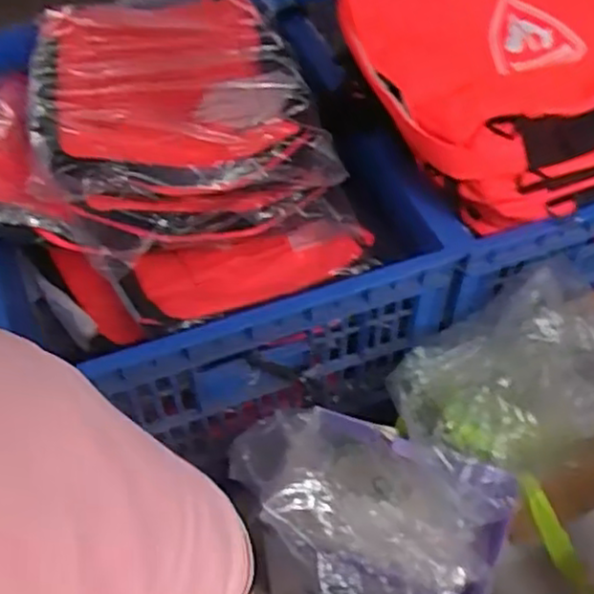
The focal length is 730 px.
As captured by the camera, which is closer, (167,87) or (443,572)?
(443,572)

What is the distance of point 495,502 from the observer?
909mm

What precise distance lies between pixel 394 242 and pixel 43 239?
1.620ft

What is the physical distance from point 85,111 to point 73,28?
0.301 meters

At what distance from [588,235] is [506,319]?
8.83 inches

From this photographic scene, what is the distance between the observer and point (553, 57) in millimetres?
1046

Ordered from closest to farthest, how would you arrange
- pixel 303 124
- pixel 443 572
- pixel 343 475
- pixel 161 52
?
pixel 443 572 < pixel 343 475 < pixel 303 124 < pixel 161 52

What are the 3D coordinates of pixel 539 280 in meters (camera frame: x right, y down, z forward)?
(0.346, -0.023, 1.034)

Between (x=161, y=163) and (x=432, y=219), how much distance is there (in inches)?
15.19

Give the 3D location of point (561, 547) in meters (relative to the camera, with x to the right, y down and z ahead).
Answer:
(0.368, 0.349, 1.001)

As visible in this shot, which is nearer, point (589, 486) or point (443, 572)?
point (443, 572)

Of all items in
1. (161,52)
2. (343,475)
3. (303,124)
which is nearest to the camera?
(343,475)

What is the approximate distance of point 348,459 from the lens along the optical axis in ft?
3.148

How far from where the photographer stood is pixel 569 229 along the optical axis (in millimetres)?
1043

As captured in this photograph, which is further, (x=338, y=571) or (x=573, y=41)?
(x=573, y=41)

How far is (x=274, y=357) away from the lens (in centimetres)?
101.1

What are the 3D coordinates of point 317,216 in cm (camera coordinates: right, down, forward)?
(2.9, -11.6, 106.2)

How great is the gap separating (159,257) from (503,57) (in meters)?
0.570

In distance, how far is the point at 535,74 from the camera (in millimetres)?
1027

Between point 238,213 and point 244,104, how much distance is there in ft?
0.562

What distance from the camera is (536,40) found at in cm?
104.6

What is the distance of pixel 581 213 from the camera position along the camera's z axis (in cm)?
101.5

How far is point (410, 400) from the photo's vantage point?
983 mm
